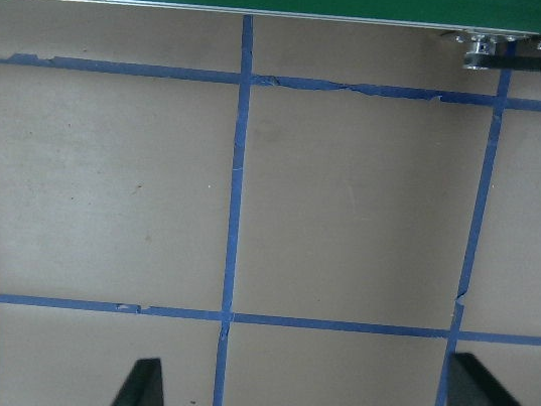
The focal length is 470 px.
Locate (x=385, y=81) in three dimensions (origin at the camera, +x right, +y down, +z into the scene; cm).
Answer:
(10.6, -11.2, 43.1)

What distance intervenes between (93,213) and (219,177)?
129 millimetres

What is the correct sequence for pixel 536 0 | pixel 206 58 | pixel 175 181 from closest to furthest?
pixel 536 0, pixel 206 58, pixel 175 181

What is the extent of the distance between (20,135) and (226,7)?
239mm

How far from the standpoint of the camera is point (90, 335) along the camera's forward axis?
1.611 feet

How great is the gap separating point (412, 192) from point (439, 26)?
0.161 metres

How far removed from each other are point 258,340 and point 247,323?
22 millimetres

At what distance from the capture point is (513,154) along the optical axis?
1.469 ft

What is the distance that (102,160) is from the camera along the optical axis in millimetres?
447

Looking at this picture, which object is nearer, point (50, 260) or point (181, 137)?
point (181, 137)

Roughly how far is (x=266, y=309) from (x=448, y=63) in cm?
29.6

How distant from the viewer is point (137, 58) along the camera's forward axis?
0.424m

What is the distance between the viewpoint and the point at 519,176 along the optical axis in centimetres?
45.3

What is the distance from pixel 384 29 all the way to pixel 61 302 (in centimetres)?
41.3

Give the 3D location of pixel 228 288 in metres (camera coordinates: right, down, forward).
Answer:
(-0.043, 0.087, 0.479)

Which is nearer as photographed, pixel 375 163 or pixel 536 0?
pixel 536 0

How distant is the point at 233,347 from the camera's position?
0.495 meters

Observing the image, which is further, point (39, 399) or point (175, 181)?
point (39, 399)

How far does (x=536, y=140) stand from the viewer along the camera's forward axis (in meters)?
0.445

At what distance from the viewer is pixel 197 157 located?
1.466 feet

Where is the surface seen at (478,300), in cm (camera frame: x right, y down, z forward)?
(21.3, 10.0, 48.4)

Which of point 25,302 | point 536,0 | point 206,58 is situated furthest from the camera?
point 25,302

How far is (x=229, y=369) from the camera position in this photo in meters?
0.501
